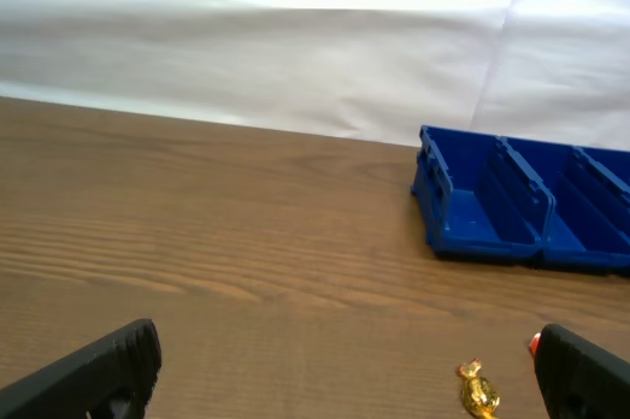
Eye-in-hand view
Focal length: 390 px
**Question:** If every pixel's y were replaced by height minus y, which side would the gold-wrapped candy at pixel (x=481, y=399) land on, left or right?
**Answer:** Right.

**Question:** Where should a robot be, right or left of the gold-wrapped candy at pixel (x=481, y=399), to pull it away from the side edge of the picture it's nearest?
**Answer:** Left.

